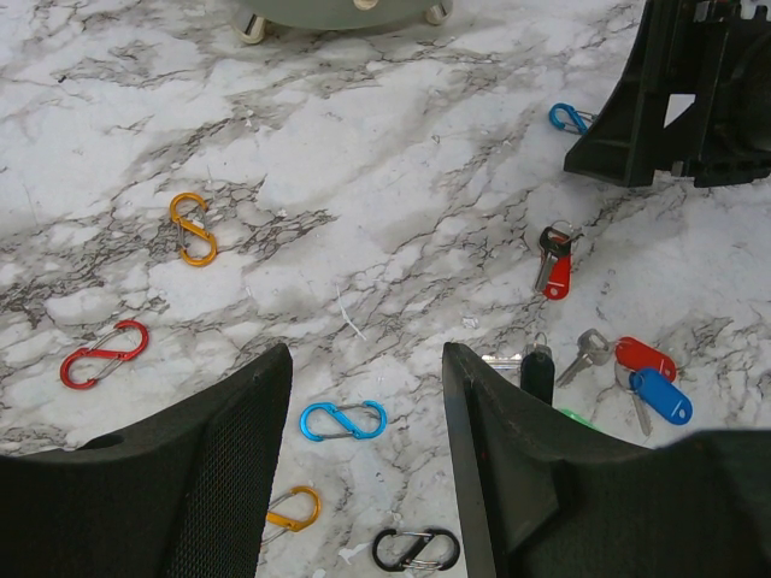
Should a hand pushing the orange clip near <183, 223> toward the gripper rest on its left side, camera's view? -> Yes
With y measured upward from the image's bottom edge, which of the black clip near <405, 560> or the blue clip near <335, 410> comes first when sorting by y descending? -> The blue clip
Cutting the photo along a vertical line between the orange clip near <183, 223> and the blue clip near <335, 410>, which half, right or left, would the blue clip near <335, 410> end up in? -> Right
